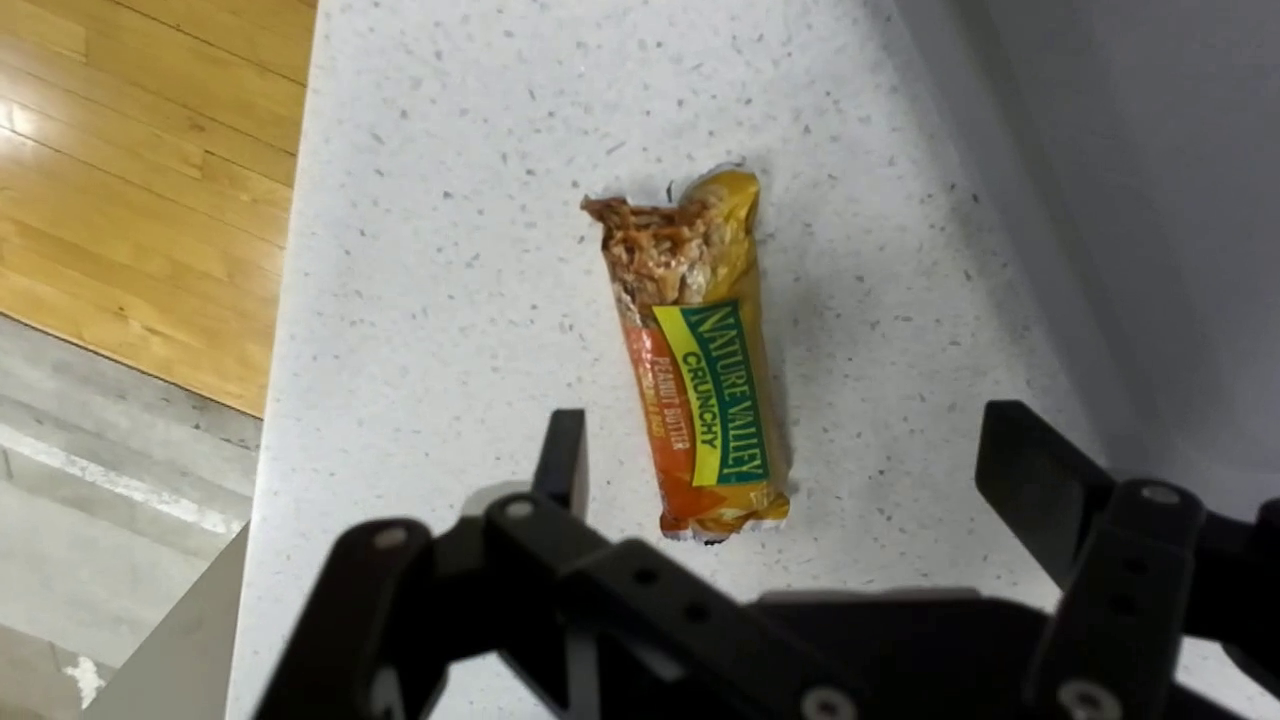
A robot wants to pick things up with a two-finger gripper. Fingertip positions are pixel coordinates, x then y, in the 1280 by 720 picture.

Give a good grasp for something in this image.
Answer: [[612, 373], [805, 362]]

